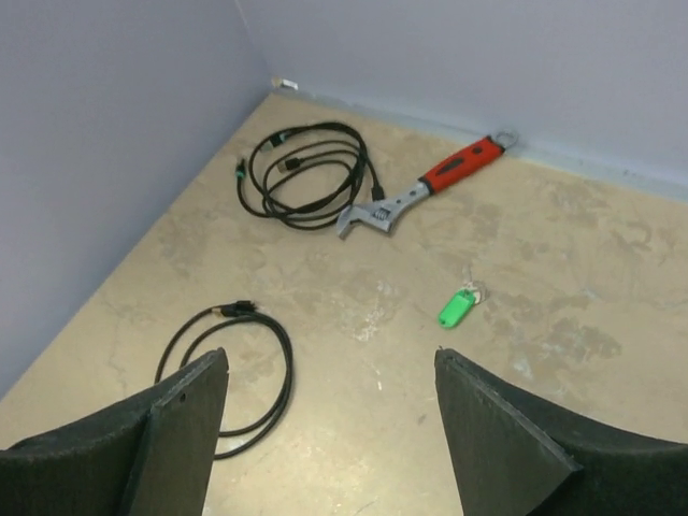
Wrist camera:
If this photo were flipped top-to-bottom, on which side of centre would the green-tagged key @ (x=460, y=305) be: right or left?
right

If this image were displayed mirrored, would the green-tagged key @ (x=460, y=305) show up on the right or left half?
left

